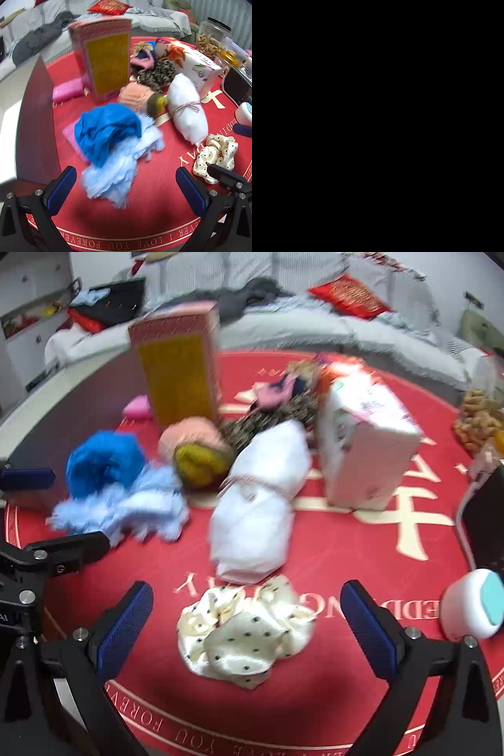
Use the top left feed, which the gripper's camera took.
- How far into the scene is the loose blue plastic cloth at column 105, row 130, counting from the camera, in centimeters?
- 10.8 cm
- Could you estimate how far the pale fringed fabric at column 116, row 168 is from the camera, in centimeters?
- 12.6 cm
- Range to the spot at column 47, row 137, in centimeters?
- 15.3 cm
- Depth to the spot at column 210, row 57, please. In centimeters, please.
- 33.8 cm
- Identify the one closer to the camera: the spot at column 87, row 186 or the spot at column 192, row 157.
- the spot at column 87, row 186
